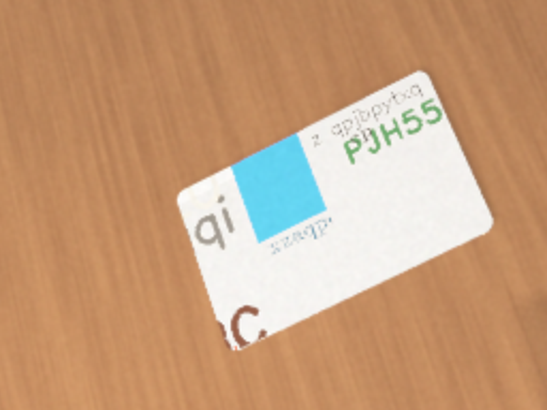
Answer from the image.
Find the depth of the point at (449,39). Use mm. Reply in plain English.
The depth is 317 millimeters.
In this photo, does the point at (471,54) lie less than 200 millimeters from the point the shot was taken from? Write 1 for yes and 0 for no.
0
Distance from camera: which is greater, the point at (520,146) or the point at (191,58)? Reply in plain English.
The point at (191,58) is more distant.
